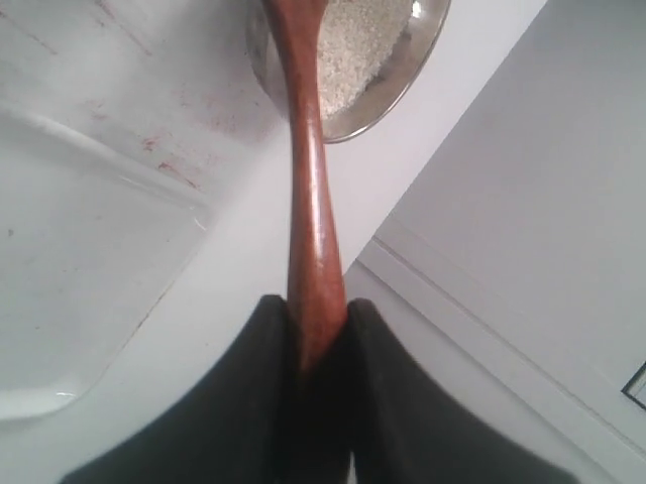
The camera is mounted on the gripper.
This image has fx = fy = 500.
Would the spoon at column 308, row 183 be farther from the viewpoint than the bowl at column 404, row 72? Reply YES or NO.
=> NO
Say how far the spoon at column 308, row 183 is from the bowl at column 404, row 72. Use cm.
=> roughly 25.7cm
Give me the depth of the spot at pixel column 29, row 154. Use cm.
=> The spot at pixel column 29, row 154 sits about 24.0cm away.
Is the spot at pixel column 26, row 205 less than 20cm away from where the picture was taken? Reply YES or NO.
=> NO
